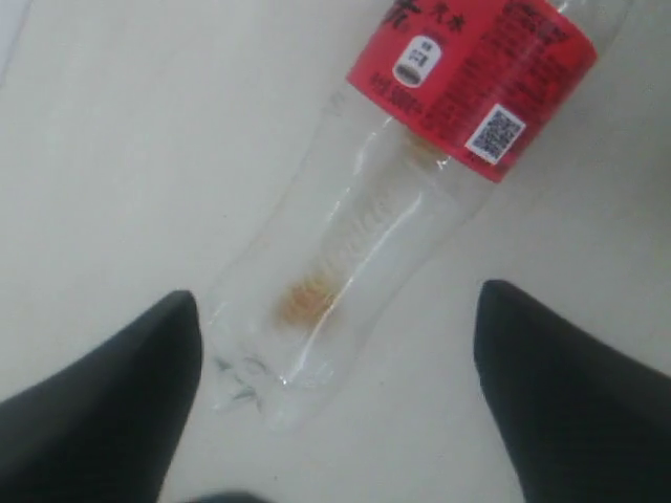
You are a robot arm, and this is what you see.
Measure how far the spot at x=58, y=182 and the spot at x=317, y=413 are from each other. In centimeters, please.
My estimate is 18.2 centimeters.
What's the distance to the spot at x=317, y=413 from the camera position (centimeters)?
Maybe 23.4 centimeters.
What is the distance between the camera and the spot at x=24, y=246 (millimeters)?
It's roughly 289 millimeters from the lens.
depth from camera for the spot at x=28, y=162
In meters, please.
0.284 meters, roughly.
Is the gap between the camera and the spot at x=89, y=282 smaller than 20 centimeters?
no
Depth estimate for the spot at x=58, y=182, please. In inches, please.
Approximately 11.0 inches.
